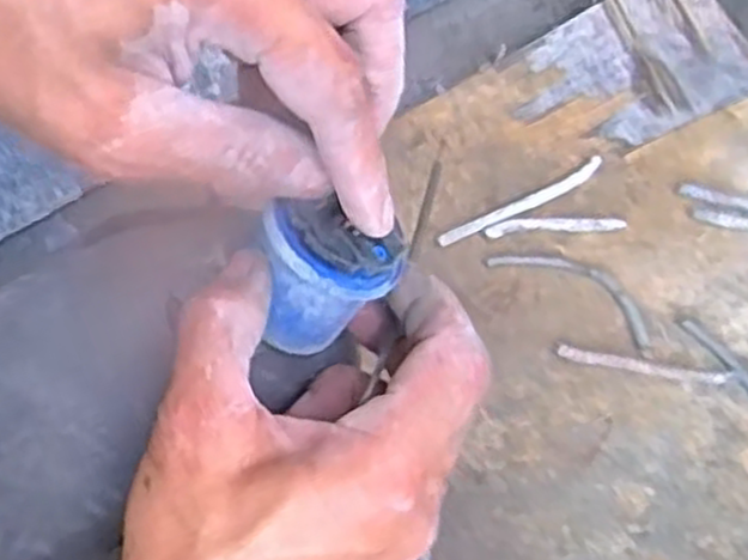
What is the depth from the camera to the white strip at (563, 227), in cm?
83.5
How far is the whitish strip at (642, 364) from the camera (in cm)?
77.7
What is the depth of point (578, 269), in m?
0.797
